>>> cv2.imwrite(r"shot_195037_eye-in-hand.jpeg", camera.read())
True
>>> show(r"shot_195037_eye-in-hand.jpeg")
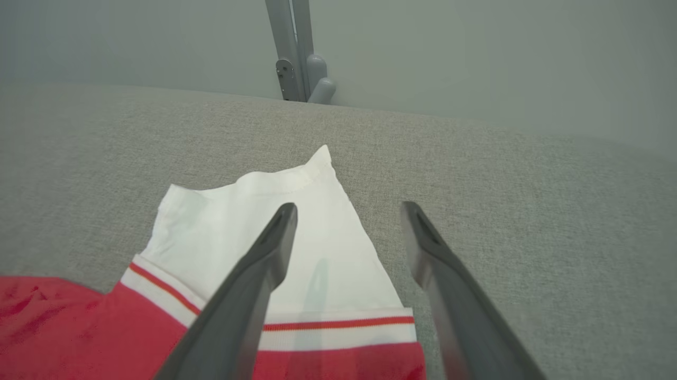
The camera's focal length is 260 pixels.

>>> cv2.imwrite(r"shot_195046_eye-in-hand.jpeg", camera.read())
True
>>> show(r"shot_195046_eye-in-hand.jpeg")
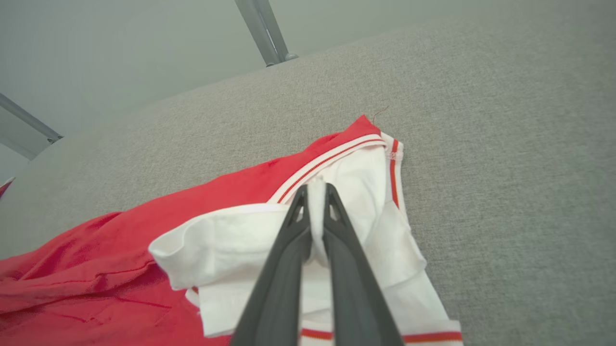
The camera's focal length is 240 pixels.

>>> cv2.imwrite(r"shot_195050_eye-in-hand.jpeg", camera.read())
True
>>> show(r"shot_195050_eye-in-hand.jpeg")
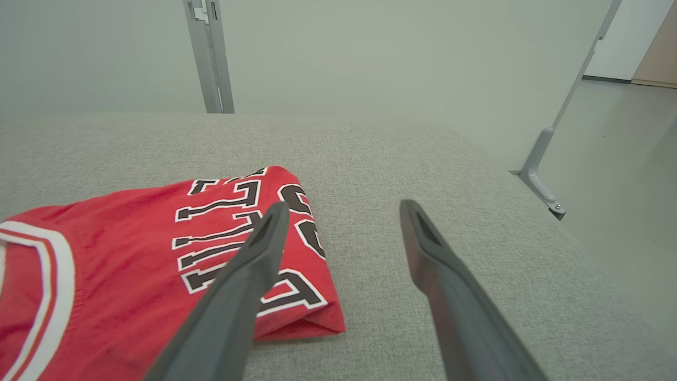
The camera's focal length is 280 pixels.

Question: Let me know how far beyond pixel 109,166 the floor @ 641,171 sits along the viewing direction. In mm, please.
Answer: 1376 millimeters

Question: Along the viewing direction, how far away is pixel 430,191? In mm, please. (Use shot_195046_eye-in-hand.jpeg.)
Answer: 160 millimeters

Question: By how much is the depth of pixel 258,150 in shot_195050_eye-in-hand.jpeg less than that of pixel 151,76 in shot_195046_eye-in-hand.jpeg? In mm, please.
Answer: 307 millimeters

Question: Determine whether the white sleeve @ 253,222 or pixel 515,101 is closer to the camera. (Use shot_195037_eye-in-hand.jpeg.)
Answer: the white sleeve @ 253,222

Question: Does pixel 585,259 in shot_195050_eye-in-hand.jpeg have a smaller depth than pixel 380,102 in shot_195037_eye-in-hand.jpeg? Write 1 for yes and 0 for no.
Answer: 1

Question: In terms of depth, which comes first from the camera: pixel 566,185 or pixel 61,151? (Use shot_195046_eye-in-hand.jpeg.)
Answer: pixel 566,185

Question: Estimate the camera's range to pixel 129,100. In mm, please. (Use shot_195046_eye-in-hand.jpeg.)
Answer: 713 millimeters

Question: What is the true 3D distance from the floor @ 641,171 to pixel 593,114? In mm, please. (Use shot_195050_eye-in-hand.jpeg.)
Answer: 969 millimeters

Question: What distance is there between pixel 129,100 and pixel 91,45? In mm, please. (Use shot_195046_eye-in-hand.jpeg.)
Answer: 173 millimeters

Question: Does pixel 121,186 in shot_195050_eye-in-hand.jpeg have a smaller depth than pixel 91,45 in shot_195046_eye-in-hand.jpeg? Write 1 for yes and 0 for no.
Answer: 1

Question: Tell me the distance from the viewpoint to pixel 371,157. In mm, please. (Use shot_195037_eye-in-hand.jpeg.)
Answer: 210 millimeters

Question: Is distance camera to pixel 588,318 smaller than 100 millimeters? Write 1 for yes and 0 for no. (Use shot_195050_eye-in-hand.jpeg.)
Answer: 0

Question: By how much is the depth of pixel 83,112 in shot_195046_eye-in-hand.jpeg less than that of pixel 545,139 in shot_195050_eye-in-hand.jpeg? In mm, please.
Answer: 168 millimeters

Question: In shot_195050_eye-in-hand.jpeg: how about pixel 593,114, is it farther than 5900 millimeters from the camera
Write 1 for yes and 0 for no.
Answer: 0

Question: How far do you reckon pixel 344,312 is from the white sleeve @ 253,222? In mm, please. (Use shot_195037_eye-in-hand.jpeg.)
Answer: 82 millimeters

